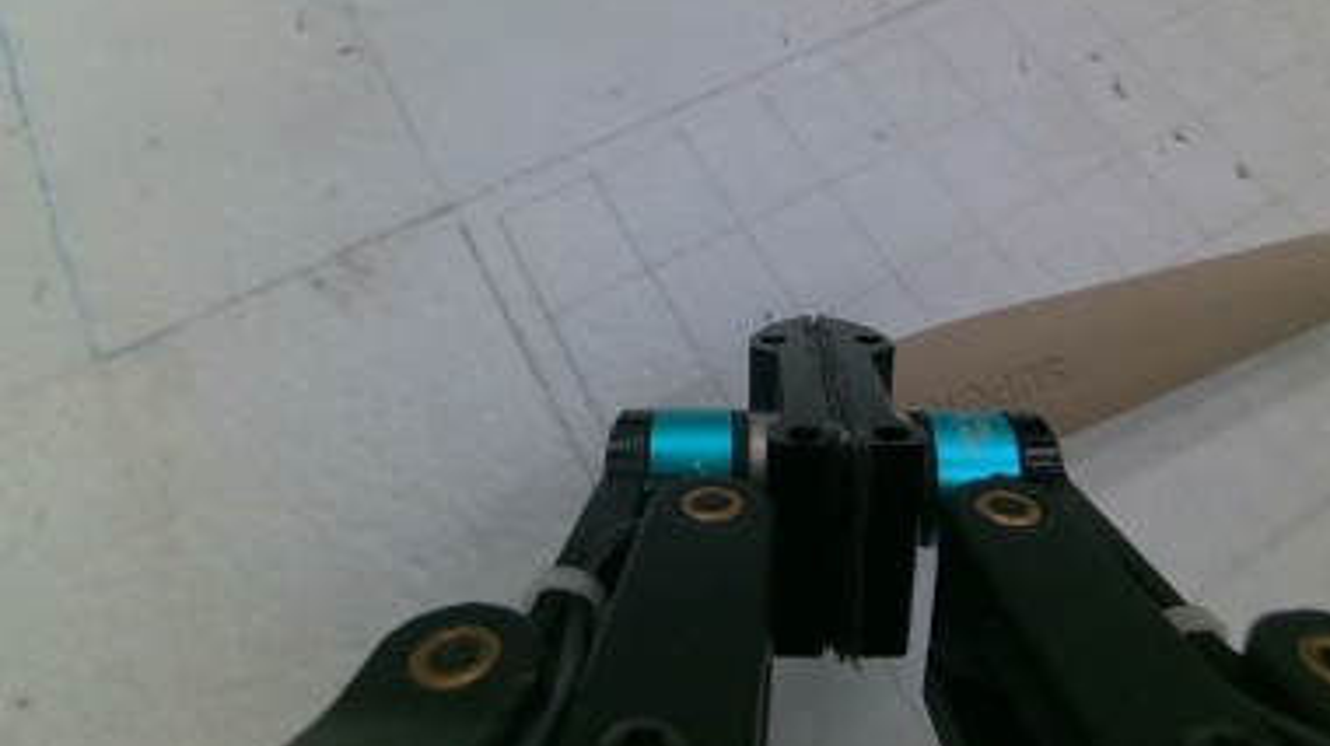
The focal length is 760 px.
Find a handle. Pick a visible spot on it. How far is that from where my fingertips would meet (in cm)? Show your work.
Where the fingertips would meet: at (807, 397), depth ≈ 11.4 cm
Handle: at (1188, 302), depth ≈ 13.2 cm
Ahead = object depth - fingertip depth = 13.2 - 11.4 = 1.8 cm
Right of the fingertips ≈ 6.8 cm
Down from the fingertips ≈ -1.5 cm
Straight-line distance = sqrt(ahead^2 + right^2 + down^2) = sqrt(1.8^2 + 6.8^2 + (-1.5)^2) = 7.2 cm
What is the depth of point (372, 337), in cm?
13.5
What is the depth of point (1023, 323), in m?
0.11
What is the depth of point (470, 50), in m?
0.16
